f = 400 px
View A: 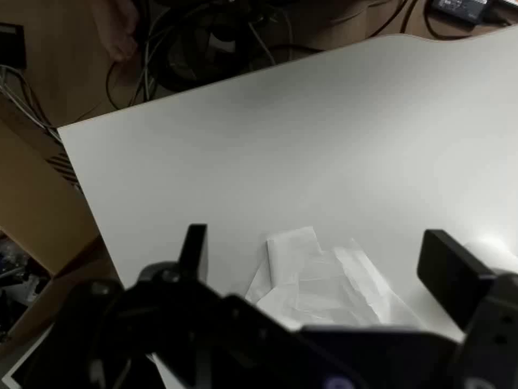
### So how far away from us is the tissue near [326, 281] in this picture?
About 23.0 in

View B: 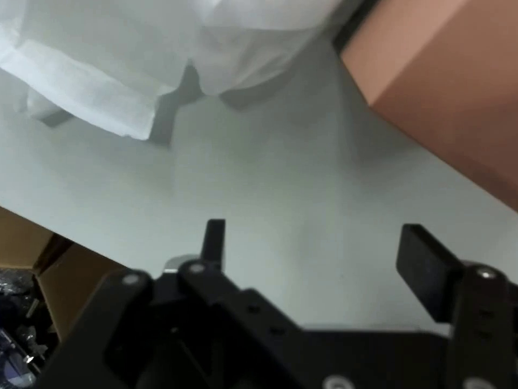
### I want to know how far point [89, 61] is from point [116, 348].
About 8.7 in

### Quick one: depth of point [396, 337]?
About 3.7 in

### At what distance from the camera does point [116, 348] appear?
About 3.4 in

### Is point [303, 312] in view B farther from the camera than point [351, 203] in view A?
No

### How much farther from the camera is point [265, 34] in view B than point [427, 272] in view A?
2.5 in

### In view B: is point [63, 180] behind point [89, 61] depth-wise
Yes

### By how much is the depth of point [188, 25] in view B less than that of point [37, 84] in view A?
43.3 in

